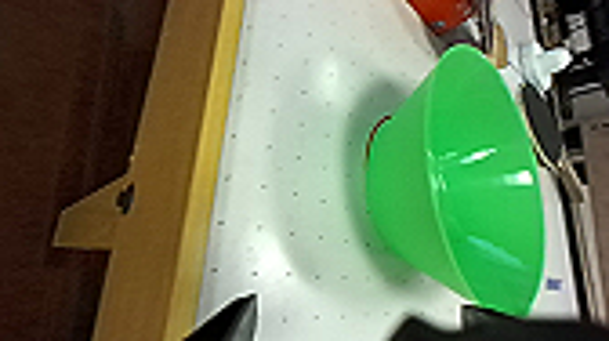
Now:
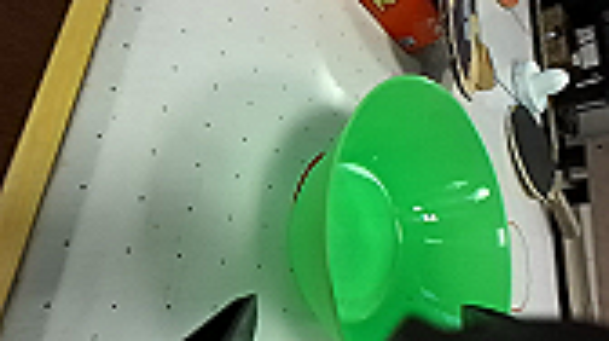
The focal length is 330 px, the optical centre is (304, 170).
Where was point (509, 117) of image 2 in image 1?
[520, 95]
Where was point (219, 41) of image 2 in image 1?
[307, 25]
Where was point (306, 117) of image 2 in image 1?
[369, 89]
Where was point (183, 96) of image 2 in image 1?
[286, 68]
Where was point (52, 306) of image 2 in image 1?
[224, 223]
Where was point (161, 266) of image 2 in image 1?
[285, 201]
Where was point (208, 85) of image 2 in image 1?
[301, 60]
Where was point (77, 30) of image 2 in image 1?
[230, 14]
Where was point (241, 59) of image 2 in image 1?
[321, 39]
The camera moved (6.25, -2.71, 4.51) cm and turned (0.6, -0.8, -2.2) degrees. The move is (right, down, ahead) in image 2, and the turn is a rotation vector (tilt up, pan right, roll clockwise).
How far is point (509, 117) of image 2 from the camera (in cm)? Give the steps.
Match in image 1: (520, 95)
Lens distortion: small
With the camera's turn undone = (520, 95) rotated by (-0.6, 0.8, 2.2) degrees = (529, 106)
Shift in x = 529 - 509 = 20 px
Pixels from centre = 529 - 304 = 225 px
Depth = (focal length · move right - pixels from centre · move ahead) / shift = (330 · 6.25 - 225 · 4.51) / 20 = (2062.5 - 1014.75) / 20 = 1047.75 / 20 = 52.4 cm
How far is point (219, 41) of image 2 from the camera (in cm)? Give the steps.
Match in image 1: (307, 25)
Lens distortion: small
With the camera's turn undone = (307, 25) rotated by (-0.6, 0.8, 2.2) degrees = (317, 29)
Shift in x = 317 - 219 = 98 px
Pixels from centre = 317 - 304 = 13 px
Depth = (focal length · move right - pixels from centre · move ahead) / shift = (330 · 6.25 - 13 · 4.51) / 98 = (2062.5 - 58.63) / 98 = 2003.87 / 98 = 20.4 cm
